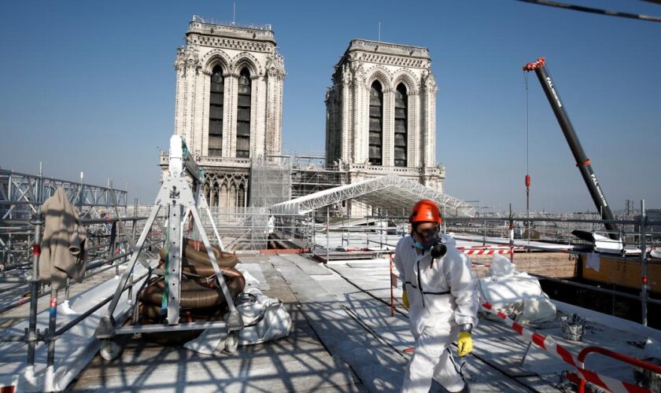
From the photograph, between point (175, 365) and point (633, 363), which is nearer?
point (633, 363)

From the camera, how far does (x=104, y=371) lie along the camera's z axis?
361 centimetres

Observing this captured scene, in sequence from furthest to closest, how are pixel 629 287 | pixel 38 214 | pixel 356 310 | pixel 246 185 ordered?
pixel 246 185, pixel 629 287, pixel 356 310, pixel 38 214

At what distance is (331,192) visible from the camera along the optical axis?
28875 mm

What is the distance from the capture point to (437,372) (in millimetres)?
3160

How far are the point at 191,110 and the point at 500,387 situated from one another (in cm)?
3998

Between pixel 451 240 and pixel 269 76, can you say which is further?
pixel 269 76

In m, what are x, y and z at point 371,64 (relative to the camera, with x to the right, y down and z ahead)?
(4.83, -15.82, 44.00)

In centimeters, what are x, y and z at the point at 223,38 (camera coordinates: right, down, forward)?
(-1156, -1698, 3969)

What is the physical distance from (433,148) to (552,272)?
3005 centimetres

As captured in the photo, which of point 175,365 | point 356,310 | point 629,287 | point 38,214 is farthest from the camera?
point 629,287

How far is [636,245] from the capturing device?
13258 mm

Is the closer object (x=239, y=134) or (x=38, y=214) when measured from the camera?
(x=38, y=214)

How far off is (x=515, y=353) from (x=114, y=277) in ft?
22.6

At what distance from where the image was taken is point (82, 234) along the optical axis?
3451 millimetres

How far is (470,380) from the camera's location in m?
3.46

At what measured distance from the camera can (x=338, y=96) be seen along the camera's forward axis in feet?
157

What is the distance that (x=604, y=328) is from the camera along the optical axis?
4.93 meters

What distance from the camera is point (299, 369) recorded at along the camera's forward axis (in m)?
3.71

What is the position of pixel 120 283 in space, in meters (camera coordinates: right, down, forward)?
(-2.27, 0.94, 3.99)

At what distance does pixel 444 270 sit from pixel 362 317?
9.45 feet

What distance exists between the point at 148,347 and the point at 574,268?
18.0m

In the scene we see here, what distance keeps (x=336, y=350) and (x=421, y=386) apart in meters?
1.57
